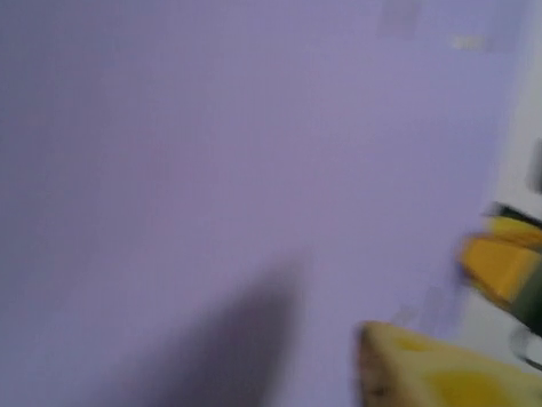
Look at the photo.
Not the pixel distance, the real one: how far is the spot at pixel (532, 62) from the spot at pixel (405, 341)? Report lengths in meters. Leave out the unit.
0.71
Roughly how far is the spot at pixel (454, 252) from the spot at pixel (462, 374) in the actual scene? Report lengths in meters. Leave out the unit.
0.22
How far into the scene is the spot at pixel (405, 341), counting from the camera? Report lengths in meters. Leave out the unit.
0.09
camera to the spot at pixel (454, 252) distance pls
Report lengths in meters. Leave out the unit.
0.28
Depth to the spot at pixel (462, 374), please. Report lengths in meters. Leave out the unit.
0.07
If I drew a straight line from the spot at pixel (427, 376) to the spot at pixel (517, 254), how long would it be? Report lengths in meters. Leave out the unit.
0.25
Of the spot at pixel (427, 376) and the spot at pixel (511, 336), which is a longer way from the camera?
spot at pixel (511, 336)
